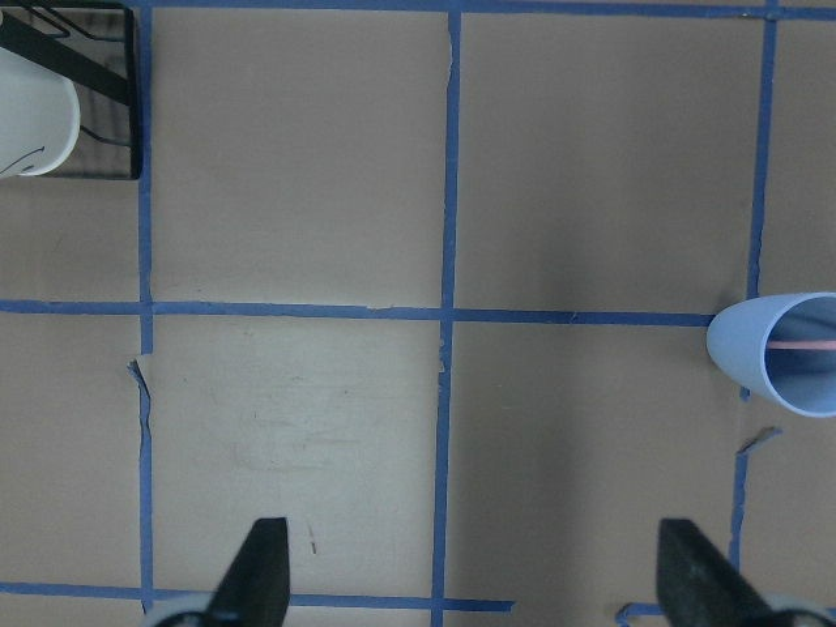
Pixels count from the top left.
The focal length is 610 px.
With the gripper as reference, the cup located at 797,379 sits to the right.
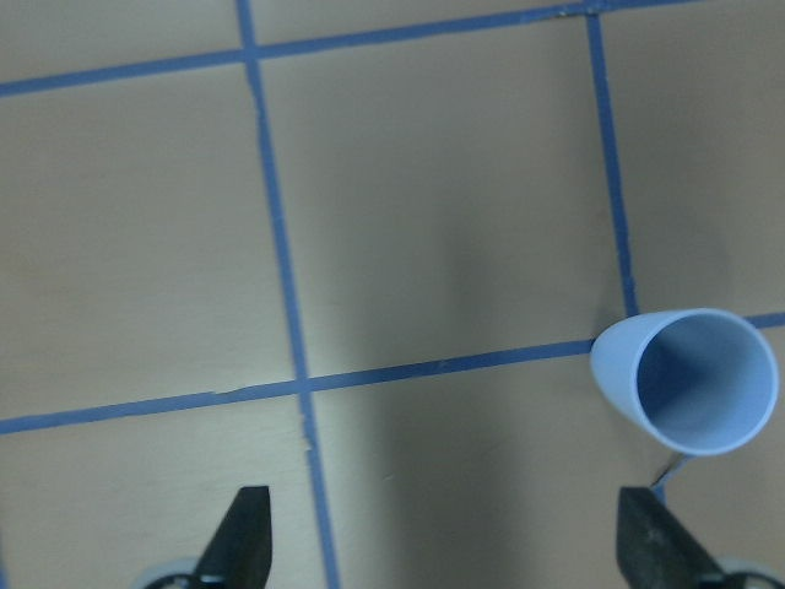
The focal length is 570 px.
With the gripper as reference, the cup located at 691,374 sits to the right.
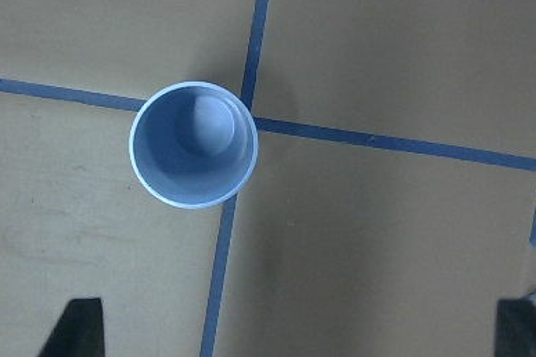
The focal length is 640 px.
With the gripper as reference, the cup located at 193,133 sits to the left.
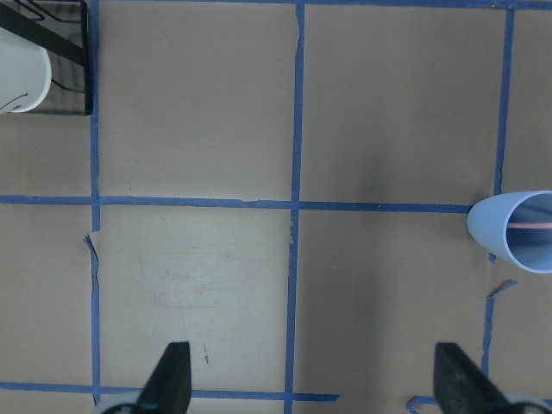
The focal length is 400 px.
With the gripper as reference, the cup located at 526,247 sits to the right.
